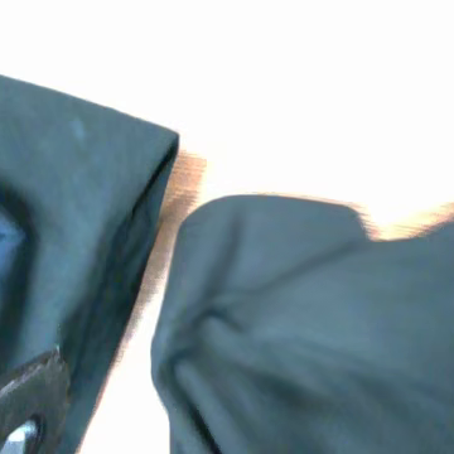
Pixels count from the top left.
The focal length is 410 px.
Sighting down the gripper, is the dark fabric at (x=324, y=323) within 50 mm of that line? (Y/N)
N
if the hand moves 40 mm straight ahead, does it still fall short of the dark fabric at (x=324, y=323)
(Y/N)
Y
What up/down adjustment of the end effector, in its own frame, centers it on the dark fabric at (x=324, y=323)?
down: 72 mm
